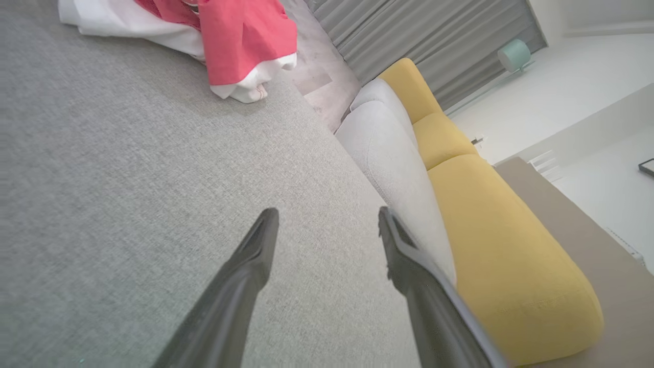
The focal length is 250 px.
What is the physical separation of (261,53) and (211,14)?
0.178 ft

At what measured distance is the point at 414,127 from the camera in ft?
8.618

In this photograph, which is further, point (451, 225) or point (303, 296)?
point (451, 225)

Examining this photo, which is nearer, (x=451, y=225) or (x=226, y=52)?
(x=226, y=52)

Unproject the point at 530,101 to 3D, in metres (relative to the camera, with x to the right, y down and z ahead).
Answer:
(1.814, -0.832, 2.164)

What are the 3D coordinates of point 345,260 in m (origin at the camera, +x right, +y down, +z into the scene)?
(0.019, 0.067, 0.254)

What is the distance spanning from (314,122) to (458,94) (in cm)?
374.4

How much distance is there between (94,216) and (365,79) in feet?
12.576

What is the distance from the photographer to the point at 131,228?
0.129 metres

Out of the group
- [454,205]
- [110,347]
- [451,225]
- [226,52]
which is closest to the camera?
[110,347]

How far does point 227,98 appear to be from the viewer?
0.770 feet

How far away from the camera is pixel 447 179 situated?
4.789ft

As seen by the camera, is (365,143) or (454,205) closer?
(365,143)

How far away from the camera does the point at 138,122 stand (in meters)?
0.157

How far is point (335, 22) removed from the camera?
3.242 metres

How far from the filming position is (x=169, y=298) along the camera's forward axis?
0.129m

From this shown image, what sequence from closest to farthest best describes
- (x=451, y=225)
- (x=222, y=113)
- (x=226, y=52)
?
1. (x=226, y=52)
2. (x=222, y=113)
3. (x=451, y=225)

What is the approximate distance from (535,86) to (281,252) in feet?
10.448

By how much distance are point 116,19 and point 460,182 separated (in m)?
1.484

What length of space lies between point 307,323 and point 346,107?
2196 millimetres

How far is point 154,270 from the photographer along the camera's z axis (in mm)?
129

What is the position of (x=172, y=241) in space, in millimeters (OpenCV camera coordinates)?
(-89, 27, 141)

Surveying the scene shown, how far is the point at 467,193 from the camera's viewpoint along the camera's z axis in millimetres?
1243
